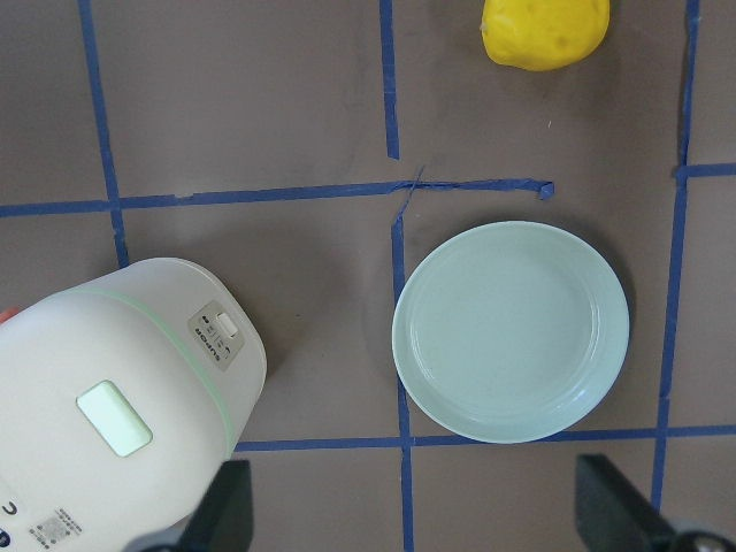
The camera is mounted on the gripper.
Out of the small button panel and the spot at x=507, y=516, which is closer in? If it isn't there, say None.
The small button panel
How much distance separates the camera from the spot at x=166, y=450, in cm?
31.5 centimeters
